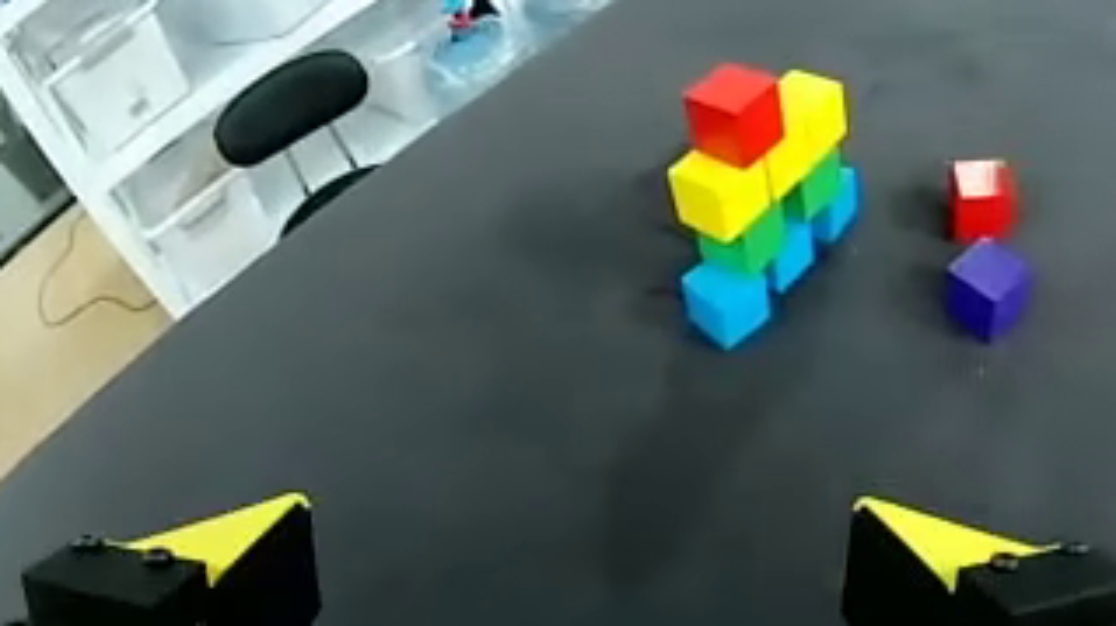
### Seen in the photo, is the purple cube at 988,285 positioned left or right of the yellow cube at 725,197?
Right.

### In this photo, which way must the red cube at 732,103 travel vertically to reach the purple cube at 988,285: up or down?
Down.

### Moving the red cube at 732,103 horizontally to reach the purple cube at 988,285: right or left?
Right.

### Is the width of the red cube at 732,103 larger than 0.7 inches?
Yep.

